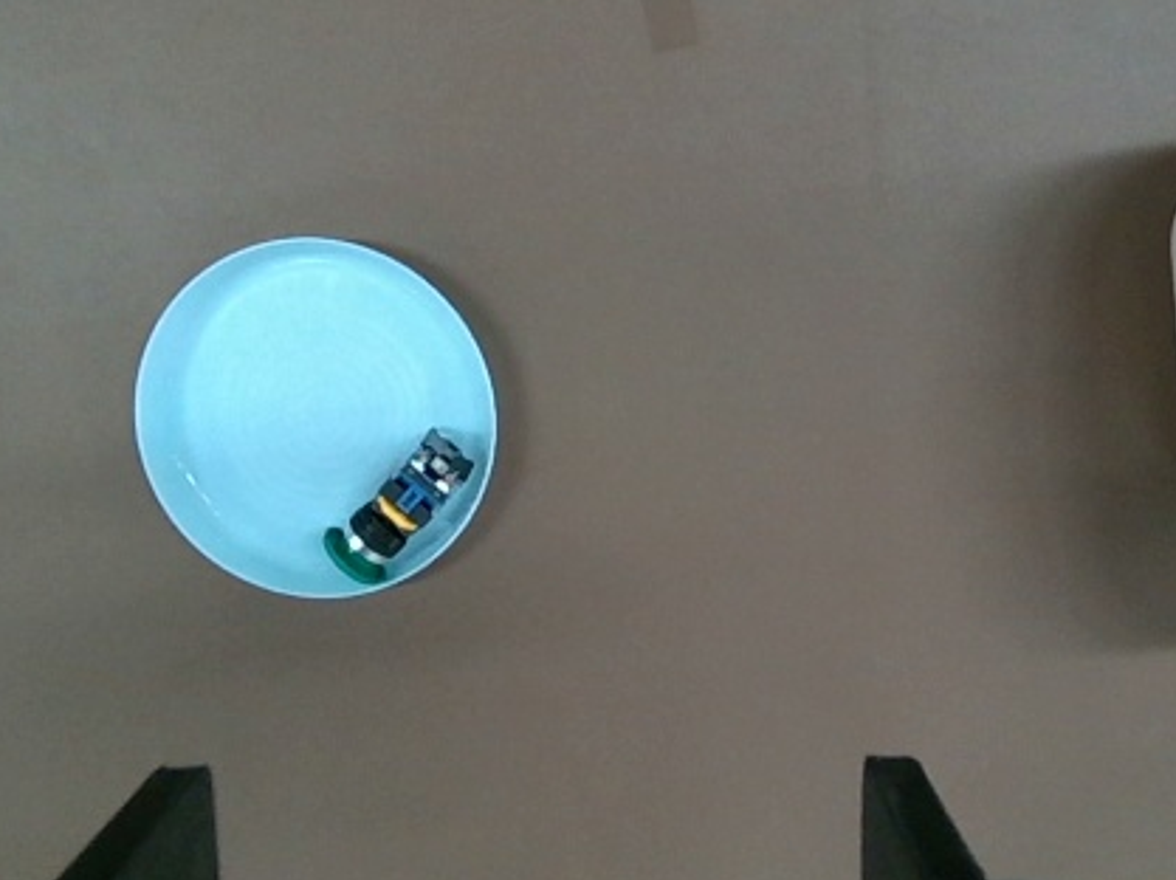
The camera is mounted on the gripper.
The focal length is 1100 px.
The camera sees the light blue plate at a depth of 0.561m.
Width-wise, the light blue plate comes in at 0.184m.
